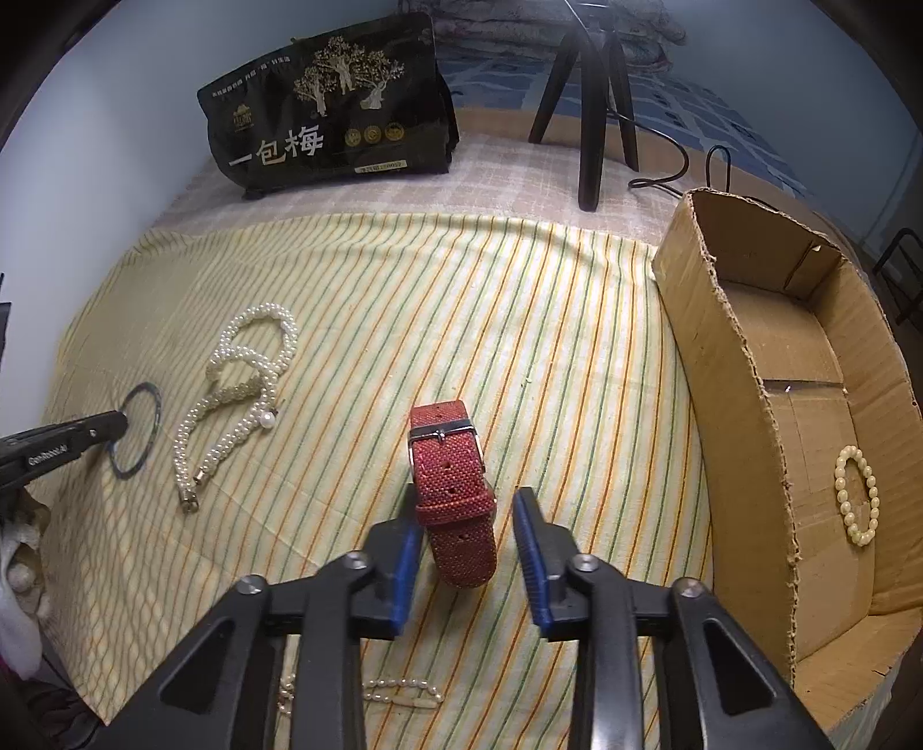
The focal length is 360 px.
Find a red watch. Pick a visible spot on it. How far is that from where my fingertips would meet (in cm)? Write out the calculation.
Where the fingertips would meet: at (467, 499), depth ≈ 12.9 cm
Red watch: at (456, 503), depth ≈ 9.1 cm
Forward = object depth − fingertip depth = 9.1 − 12.9 = -3.8 cm
Right of the fingertips ≈ -0.3 cm
Down from the fingertips ≈ -0.9 cm
Straight-line distance = √(forward² + right² + down²) = √((-3.8)² + (-0.3)² + (-0.9)²) = 3.9 cm
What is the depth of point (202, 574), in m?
0.131
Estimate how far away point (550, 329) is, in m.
0.177
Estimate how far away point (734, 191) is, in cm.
25.2
